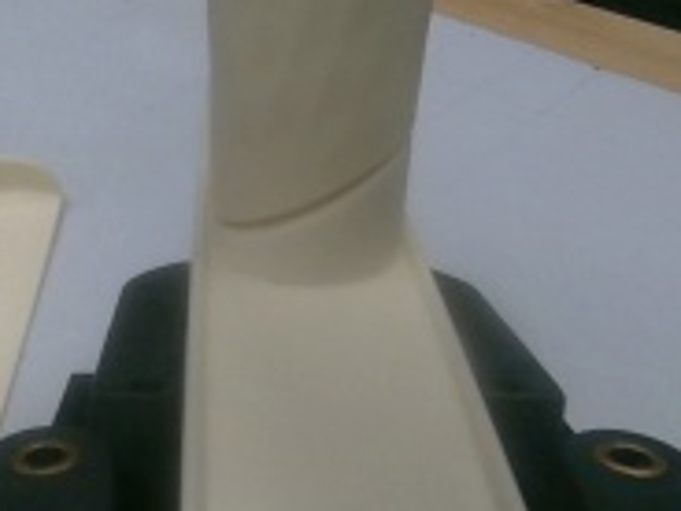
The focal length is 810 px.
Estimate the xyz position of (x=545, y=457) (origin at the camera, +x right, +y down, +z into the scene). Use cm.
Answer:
(1.9, 1.9, 7.9)

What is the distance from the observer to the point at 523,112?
33.6cm

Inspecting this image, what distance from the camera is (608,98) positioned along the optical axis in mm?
348

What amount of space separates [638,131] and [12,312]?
24.1 cm

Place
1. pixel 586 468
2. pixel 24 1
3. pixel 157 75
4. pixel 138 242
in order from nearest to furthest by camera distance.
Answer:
pixel 586 468 < pixel 138 242 < pixel 157 75 < pixel 24 1

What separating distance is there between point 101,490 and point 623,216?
0.828ft

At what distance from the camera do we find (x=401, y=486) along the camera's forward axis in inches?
2.93

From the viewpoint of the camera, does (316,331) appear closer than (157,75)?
Yes

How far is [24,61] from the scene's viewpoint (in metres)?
0.35

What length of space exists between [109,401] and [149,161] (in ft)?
0.76

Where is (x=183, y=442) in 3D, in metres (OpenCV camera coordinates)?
(-0.016, 0.019, 0.078)

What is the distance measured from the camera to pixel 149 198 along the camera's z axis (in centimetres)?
28.2

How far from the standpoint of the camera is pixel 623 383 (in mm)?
229

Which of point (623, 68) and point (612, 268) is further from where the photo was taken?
point (623, 68)

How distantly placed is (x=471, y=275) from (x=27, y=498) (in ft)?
0.68

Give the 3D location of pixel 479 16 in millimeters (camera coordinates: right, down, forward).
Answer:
(69, -123, 439)

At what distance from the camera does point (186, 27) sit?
38.6 centimetres

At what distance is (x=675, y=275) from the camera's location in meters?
0.27

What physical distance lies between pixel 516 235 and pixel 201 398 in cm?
20.9

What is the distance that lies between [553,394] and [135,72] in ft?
1.00

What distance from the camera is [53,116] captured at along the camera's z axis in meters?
0.32

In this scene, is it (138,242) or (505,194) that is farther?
(505,194)

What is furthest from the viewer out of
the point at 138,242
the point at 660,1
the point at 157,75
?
the point at 660,1
